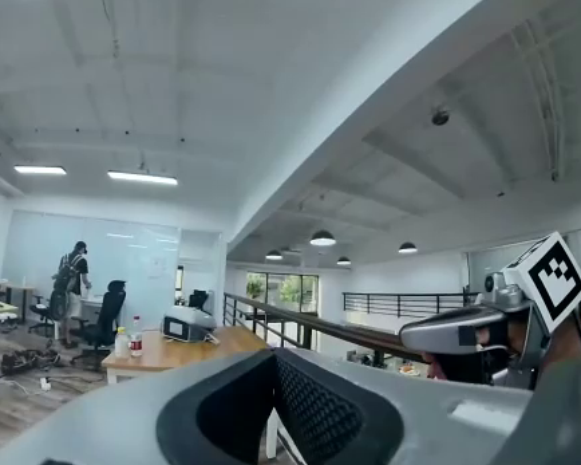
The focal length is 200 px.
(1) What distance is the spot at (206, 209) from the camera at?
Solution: Approx. 4.54 m
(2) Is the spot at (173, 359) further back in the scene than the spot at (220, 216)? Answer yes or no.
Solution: No
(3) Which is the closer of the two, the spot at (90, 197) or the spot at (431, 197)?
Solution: The spot at (90, 197)
